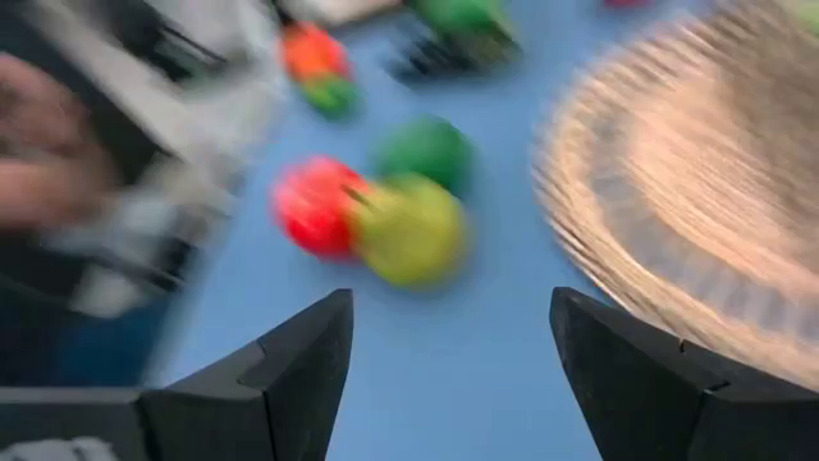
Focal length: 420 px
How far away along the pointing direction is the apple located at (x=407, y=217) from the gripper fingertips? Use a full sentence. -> Counting only the direction the gripper points, the apple located at (x=407, y=217) is ahead of the jaw tips by 15.3 centimetres.
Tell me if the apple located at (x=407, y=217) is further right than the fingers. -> no
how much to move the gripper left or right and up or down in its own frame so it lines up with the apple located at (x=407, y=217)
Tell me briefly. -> Move the gripper 1.3 centimetres left and 2.8 centimetres down.
